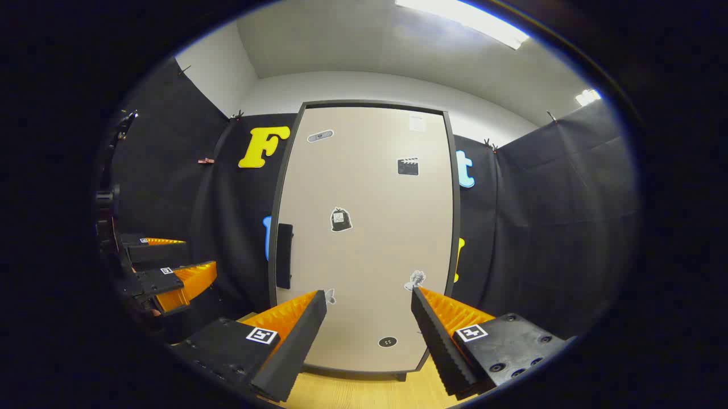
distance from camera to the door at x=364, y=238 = 0.32 m
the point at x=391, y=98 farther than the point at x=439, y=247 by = 0.74 m
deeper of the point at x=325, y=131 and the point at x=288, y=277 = the point at x=325, y=131
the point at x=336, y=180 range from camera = 0.35 m
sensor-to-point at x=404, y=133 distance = 0.35 m
